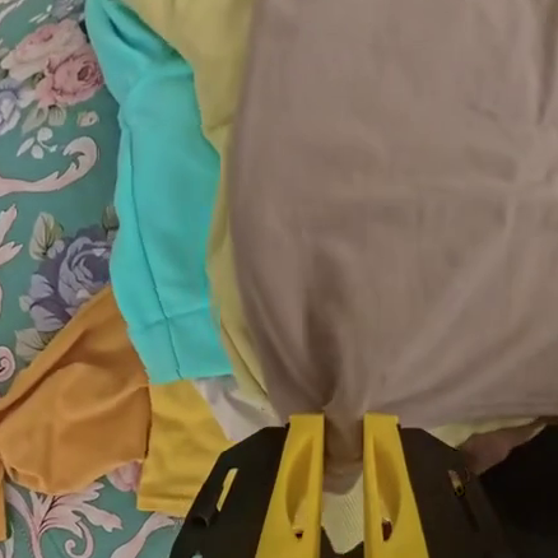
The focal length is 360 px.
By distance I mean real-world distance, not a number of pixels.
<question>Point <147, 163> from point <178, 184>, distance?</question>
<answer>The distance is about 0.03 meters.</answer>
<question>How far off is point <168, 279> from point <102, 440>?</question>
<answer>I get 0.15 meters.</answer>
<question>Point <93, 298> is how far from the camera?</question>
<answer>The camera is 0.29 meters from point <93, 298>.</answer>
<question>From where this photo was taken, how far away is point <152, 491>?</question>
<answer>Close to 0.26 meters.</answer>
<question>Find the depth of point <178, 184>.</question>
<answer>0.23 meters.</answer>
